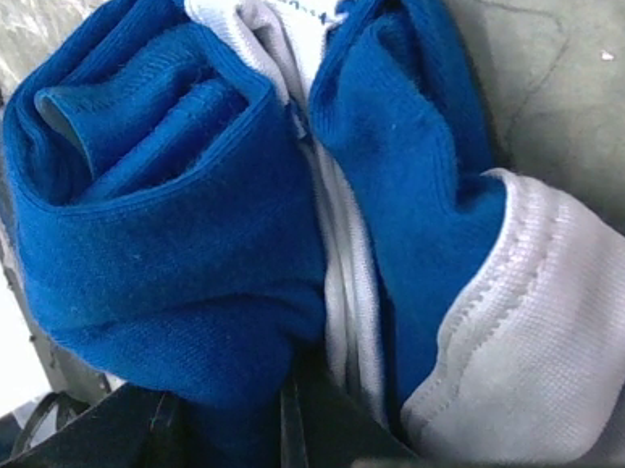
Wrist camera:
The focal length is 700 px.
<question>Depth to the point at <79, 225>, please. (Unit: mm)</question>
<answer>85 millimeters</answer>
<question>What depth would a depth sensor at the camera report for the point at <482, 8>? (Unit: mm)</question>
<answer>85 millimeters</answer>
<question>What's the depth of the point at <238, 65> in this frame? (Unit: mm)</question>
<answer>94 millimeters</answer>
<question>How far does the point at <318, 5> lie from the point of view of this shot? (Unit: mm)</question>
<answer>90 millimeters</answer>
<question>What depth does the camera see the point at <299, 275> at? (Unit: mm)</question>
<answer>99 millimeters</answer>
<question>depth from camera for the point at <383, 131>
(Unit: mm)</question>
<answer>77 millimeters</answer>
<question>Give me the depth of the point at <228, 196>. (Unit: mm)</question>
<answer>88 millimeters</answer>
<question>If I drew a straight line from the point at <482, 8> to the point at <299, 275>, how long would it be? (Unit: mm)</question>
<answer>42 millimeters</answer>
